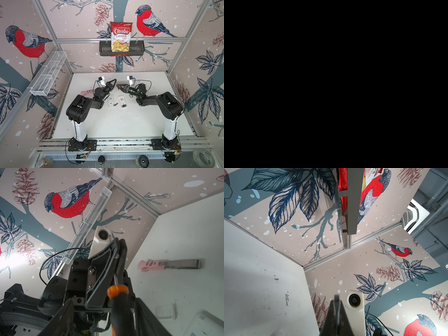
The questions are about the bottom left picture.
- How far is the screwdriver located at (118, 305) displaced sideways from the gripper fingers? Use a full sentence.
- Relative to the jaws, the side-to-side position of the screwdriver located at (118, 305) is 1.2 centimeters to the right.
